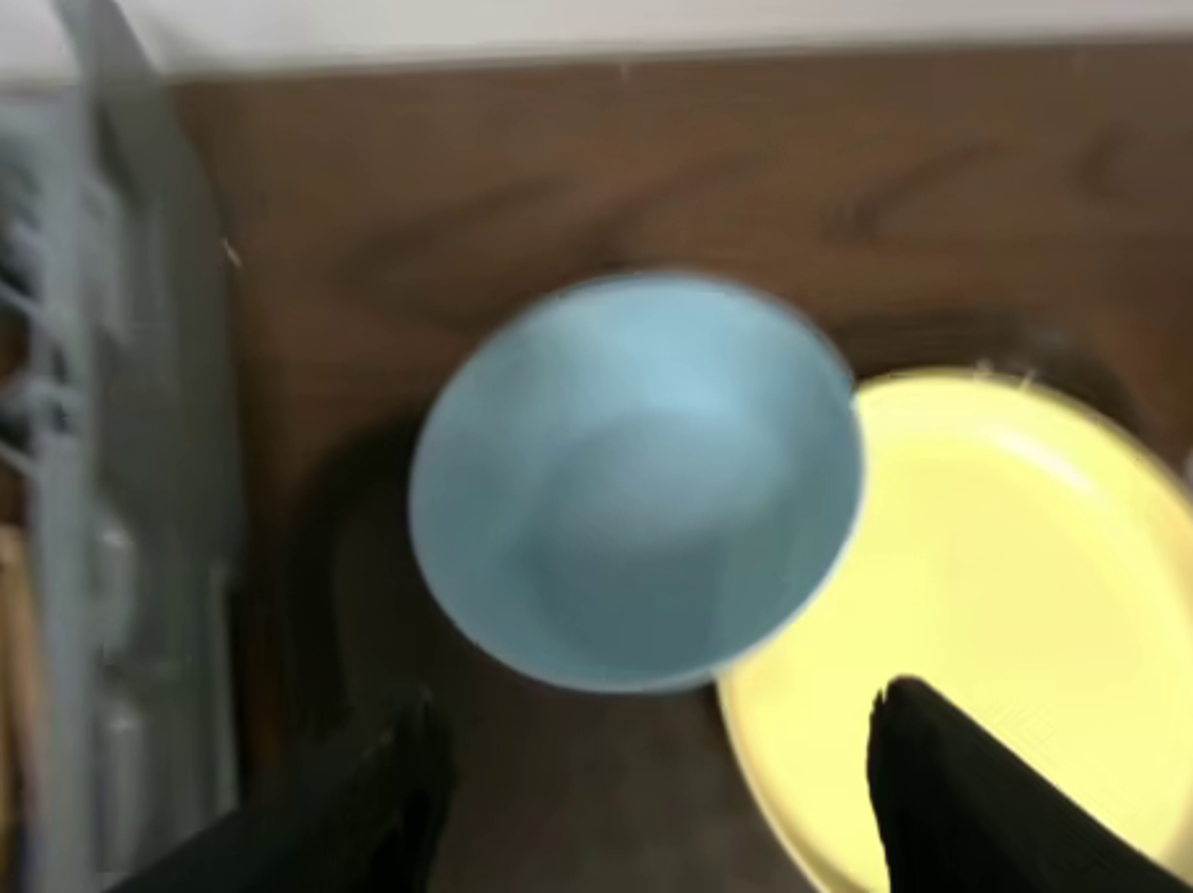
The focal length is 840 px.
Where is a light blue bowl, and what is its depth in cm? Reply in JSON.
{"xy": [637, 480], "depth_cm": 26.6}
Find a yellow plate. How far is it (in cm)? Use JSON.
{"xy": [1057, 638], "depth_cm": 27.7}
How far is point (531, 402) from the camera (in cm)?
25.9
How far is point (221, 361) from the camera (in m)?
0.258
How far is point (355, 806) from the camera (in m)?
0.075
